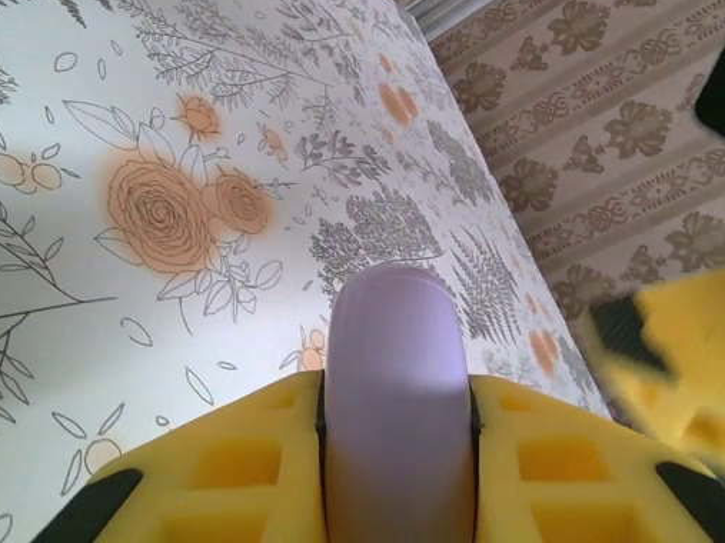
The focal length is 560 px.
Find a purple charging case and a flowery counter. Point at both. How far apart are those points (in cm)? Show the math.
Purple charging case: pixel (396, 336), depth ≈ 7.2 cm
Flowery counter: pixel (139, 57), depth ≈ 20.9 cm
Difference in the image plane ≈ 11.9 cm
Depth difference = 20.9 - 7.2 = 13.7 cm
Distance = √(difference in the image plane² + depth difference²) = √(11.9² + 13.7²) = 18.1 cm
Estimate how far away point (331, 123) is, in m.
0.327
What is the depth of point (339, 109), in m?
0.347
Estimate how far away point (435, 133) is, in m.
0.508
